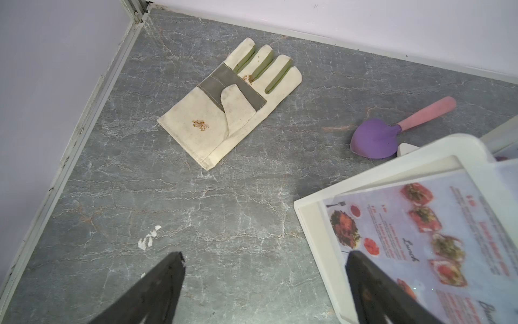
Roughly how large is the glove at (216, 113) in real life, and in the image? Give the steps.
Real size ≈ 24.8 cm
Endpoints: (181, 146), (277, 56)
Size in the image = sqrt((277 - 181)^2 + (146 - 56)^2) = 132 px
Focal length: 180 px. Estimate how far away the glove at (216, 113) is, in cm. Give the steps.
Distance from the camera = focal length * real size / size in the image = 180 * 24.8 / 132 = 33.8 cm
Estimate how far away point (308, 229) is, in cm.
28.4
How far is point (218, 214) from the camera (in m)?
0.288
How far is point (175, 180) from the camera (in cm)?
29.9
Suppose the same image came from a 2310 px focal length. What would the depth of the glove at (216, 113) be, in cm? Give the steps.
Distance from the camera = focal length * real size / size in the image = 2310 * 24.8 / 132 = 434.0 cm
